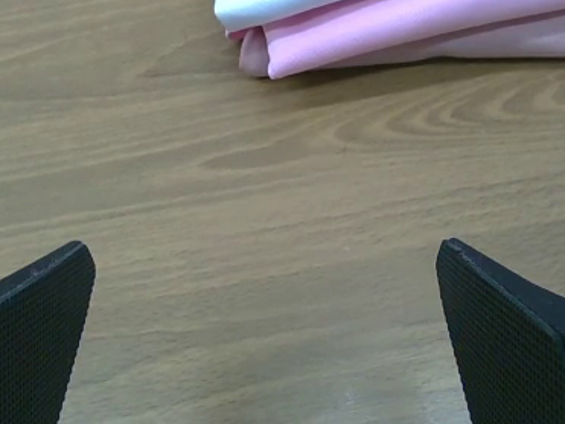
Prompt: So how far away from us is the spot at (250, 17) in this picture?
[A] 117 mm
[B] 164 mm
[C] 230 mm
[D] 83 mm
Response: C

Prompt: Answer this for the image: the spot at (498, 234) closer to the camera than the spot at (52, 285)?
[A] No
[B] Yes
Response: A

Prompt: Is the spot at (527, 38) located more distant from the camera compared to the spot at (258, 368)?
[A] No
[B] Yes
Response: B

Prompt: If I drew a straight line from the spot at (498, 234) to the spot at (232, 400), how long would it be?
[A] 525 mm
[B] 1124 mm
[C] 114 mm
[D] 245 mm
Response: C

